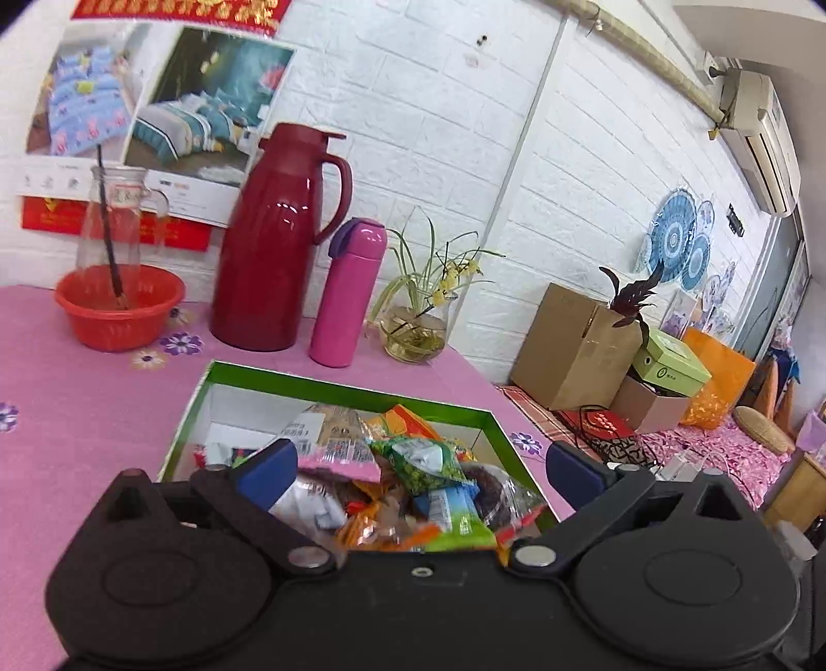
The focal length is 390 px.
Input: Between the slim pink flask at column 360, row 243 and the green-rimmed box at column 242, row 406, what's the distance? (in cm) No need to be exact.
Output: A string stretched from the slim pink flask at column 360, row 243 to the green-rimmed box at column 242, row 406 would measure 24 cm.
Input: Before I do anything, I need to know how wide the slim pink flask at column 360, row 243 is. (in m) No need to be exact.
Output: A gripper closing on the slim pink flask at column 360, row 243 needs an opening of about 0.06 m.
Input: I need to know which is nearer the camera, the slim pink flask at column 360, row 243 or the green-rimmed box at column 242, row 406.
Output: Of the slim pink flask at column 360, row 243 and the green-rimmed box at column 242, row 406, the one in front from the camera's view is the green-rimmed box.
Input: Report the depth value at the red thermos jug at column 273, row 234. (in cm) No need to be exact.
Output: Seen from the camera, the red thermos jug at column 273, row 234 lies at a depth of 44 cm.
